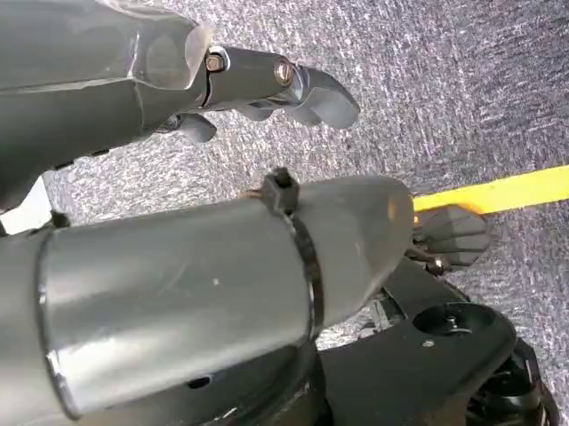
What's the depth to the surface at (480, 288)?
~582 mm
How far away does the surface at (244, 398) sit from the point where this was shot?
~127 mm
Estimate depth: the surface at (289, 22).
~635 mm
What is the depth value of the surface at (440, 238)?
~574 mm
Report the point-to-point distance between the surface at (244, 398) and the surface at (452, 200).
~525 mm
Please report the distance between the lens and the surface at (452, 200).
~575 mm
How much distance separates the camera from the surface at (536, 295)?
~552 mm
